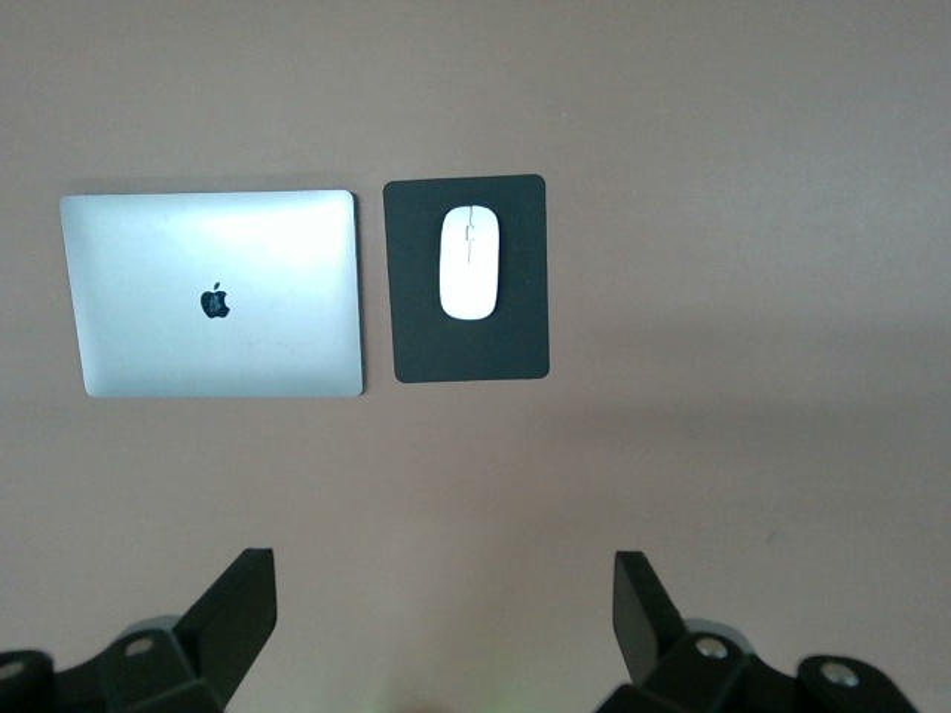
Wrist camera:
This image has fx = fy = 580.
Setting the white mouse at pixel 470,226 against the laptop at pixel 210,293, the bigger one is the laptop.
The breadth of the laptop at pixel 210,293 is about 8 inches.
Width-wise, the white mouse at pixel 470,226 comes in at 2 inches.
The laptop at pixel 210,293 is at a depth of 24 inches.
